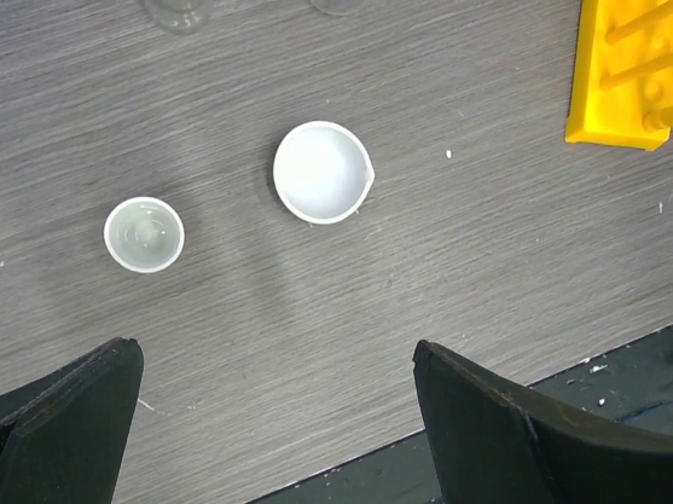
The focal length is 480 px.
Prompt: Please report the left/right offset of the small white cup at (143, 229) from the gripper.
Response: 3.4 inches left

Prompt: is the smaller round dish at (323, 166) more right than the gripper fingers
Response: yes

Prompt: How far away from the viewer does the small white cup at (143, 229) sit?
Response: 11.6 inches

